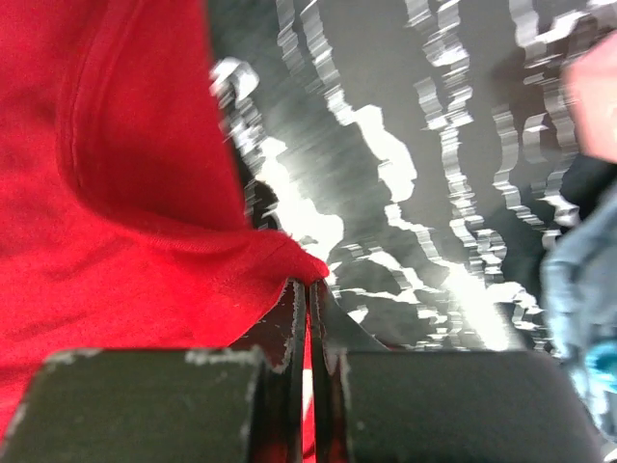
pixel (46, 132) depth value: 14 cm.
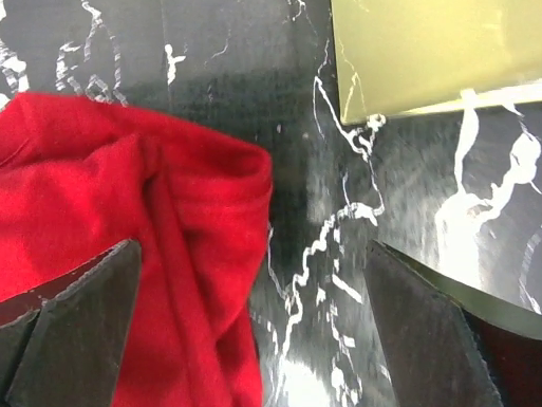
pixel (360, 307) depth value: 19 cm.
